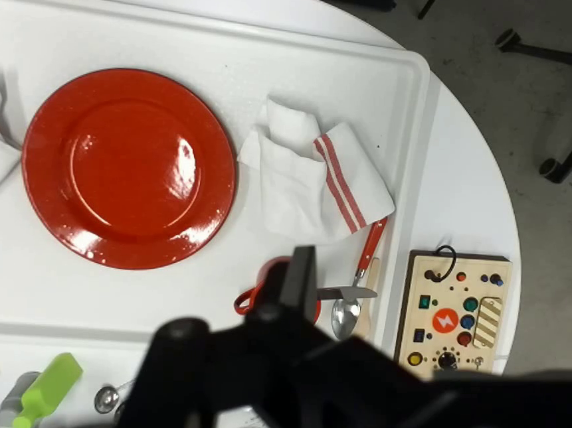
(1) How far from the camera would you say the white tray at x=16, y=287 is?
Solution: Approx. 26 in
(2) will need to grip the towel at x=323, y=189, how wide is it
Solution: Approx. 6 in
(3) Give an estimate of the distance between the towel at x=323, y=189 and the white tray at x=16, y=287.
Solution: Approx. 17 in
